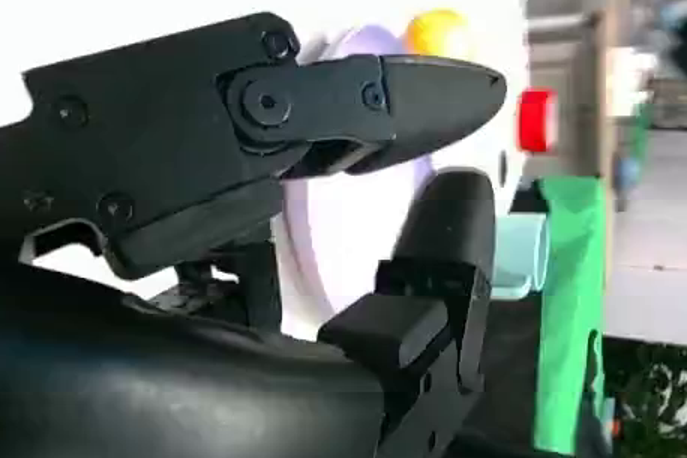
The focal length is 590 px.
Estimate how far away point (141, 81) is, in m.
0.07
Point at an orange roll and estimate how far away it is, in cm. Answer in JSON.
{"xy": [434, 33], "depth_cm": 45.8}
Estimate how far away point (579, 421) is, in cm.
116.9
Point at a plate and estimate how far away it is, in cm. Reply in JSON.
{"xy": [339, 212], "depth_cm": 37.9}
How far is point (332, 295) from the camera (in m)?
0.33
